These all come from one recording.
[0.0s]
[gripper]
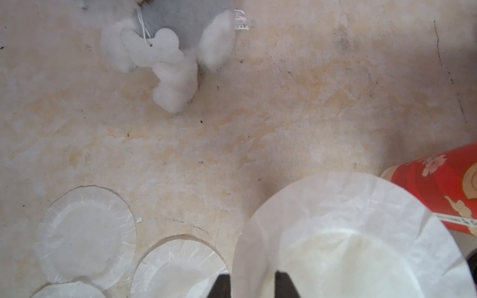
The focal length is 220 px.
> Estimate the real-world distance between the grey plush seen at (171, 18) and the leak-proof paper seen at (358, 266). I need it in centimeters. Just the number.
22.3
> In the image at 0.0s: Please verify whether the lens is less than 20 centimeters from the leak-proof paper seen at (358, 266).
yes
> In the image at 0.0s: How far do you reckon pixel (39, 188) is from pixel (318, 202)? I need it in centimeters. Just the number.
34.1
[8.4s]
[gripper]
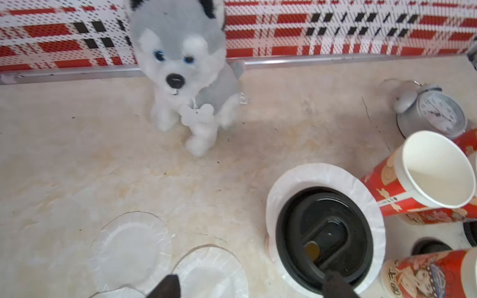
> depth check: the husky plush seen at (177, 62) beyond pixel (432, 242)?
no
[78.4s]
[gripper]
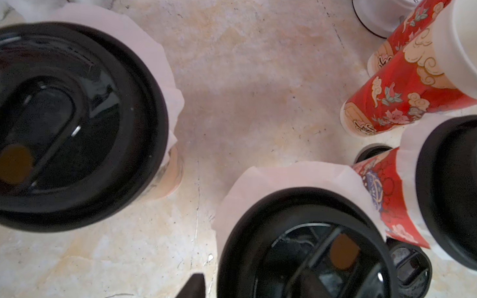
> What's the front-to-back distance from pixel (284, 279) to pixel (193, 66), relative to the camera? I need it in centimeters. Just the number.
21.8
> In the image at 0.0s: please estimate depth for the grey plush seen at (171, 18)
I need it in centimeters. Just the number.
20.3
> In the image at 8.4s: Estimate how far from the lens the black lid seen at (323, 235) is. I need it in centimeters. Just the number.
18.8
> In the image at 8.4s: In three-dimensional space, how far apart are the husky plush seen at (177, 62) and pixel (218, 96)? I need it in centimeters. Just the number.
9.5
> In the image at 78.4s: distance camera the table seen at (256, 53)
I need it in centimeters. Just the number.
32.3
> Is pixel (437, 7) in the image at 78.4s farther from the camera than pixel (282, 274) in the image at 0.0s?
yes
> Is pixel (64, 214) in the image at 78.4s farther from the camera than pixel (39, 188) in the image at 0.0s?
no
